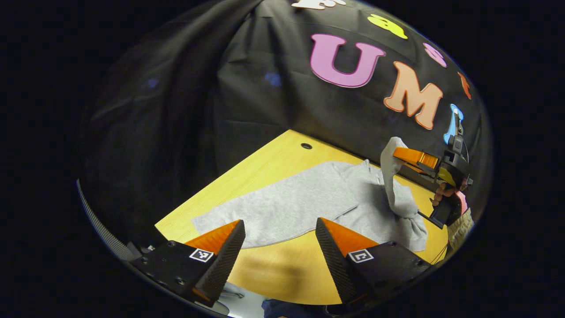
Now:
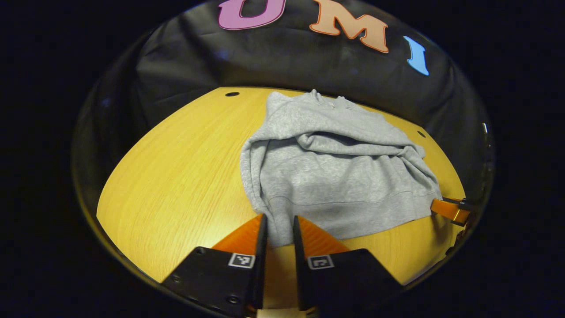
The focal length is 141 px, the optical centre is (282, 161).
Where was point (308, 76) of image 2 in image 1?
[365, 146]
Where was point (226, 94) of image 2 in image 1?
[301, 144]
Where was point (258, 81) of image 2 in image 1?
[325, 138]
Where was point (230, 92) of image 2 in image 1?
[303, 142]
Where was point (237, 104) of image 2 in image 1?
[312, 159]
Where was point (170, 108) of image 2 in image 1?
[239, 132]
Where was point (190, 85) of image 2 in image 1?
[266, 119]
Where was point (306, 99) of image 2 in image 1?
[363, 169]
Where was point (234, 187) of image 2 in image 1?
hidden
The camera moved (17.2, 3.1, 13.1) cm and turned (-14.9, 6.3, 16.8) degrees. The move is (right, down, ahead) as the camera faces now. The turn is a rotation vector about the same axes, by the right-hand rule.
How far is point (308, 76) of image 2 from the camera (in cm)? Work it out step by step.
In image 1: (365, 146)
Lens distortion: too large to triangulate
Depth by eye: about 45.1 cm
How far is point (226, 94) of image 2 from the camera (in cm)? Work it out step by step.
In image 1: (301, 144)
Lens distortion: too large to triangulate
Depth by eye: about 45.0 cm
